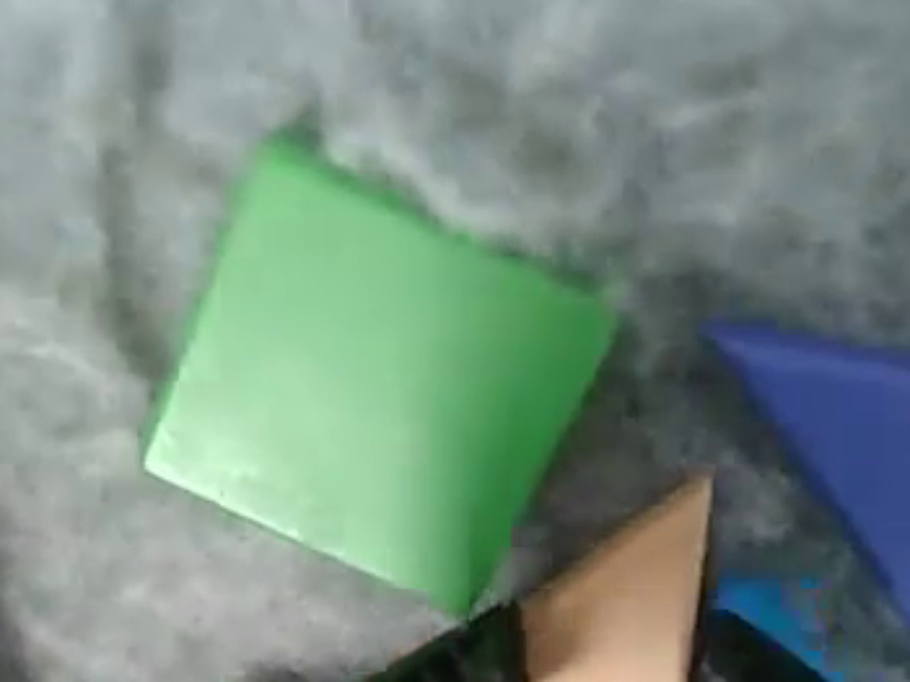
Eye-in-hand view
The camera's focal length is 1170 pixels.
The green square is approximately 35 mm in width.
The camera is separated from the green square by 110 mm.
